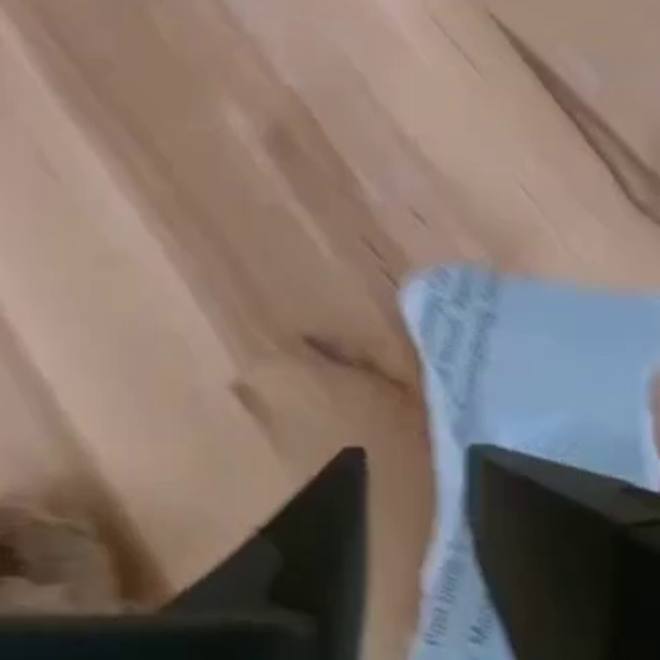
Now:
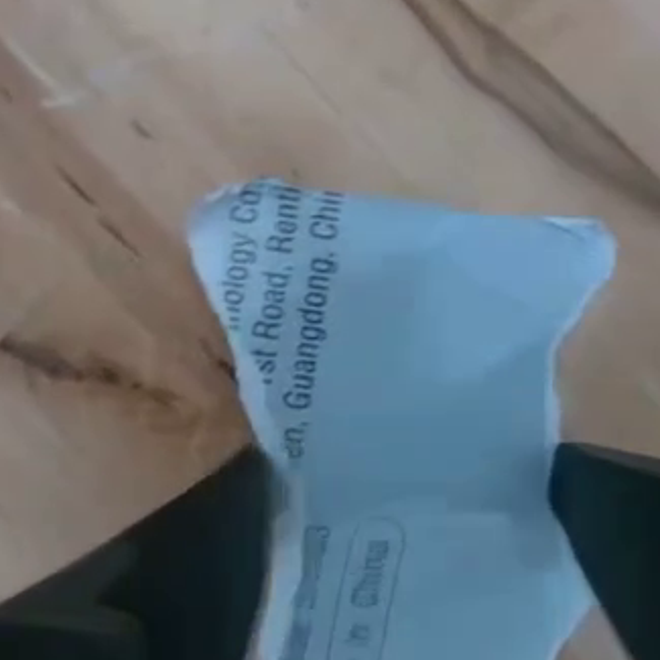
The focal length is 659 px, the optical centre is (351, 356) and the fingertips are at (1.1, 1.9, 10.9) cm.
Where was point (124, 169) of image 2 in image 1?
[403, 240]
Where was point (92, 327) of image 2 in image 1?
[364, 334]
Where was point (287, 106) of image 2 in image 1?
[514, 213]
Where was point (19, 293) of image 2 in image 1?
[324, 306]
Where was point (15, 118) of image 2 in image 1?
[343, 205]
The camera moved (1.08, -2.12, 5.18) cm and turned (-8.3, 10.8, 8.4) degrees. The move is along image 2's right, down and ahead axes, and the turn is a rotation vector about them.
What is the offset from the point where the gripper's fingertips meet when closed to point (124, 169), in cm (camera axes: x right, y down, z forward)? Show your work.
Same point in image 1: (403, 240)
Lens distortion: small
With the camera's turn undone = (403, 240) rotated by (8.3, -10.8, -8.4) degrees = (253, 140)
Parallax in x = 253 − 124 = 129 px
Pixels from centre = 253 − 351 = -98 px
Depth = (focal length × move right − pixels from centre × move ahead) / parallax = (659 × 1.08 − (-98) × 5.18) / 129 = (711.72 − (-507.64)) / 129 = 1219.36 / 129 = 9.5 cm
Right of the camera = (x − centre x) × depth / focal length = (124 − 351) × 9.5 / 659 = -3.3 cm
Down from the camera = (y − centre y) × depth / focal length = (169 − 356) × 9.5 / 659 = -2.7 cm
From the fingertips = (right, down, depth) − fingertips = (-3.3, -2.7, 9.5) − (1.1, 1.9, 10.9) = (-4.4, -4.6, -1.4) cm
Between the fingers? no
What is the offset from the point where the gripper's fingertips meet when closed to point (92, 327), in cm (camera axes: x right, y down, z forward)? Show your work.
Same point in image 1: (364, 334)
Lens distortion: small
With the camera's turn undone = (364, 334) rotated by (8.3, -10.8, -8.4) degrees = (227, 244)
Parallax in x = 227 − 92 = 135 px
Pixels from centre = 227 − 351 = -124 px
Depth = (focal length × move right − pixels from centre × move ahead) / parallax = (659 × 1.08 − (-124) × 5.18) / 135 = (711.72 − (-642.32)) / 135 = 1354.04 / 135 = 10.0 cm
Right of the camera = (x − centre x) × depth / focal length = (92 − 351) × 10.0 / 659 = -3.9 cm
Down from the camera = (y − centre y) × depth / focal length = (327 − 356) × 10.0 / 659 = -0.4 cm
From the fingertips = (right, down, depth) − fingertips = (-3.9, -0.4, 10.0) − (1.1, 1.9, 10.9) = (-5.0, -2.3, -0.9) cm
Between the fingers? no
